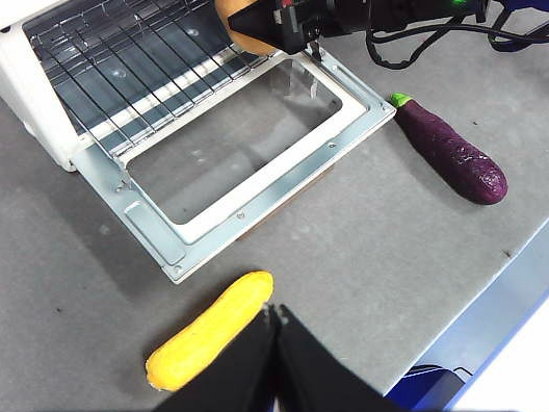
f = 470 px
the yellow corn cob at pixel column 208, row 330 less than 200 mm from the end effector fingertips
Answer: Nope
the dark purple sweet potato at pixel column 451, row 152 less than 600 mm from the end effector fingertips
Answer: Yep
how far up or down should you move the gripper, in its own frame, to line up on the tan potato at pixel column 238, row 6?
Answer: 106 mm up
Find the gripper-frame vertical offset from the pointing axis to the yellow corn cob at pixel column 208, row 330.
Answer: 148 mm down
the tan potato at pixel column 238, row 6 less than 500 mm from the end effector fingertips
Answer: Yep
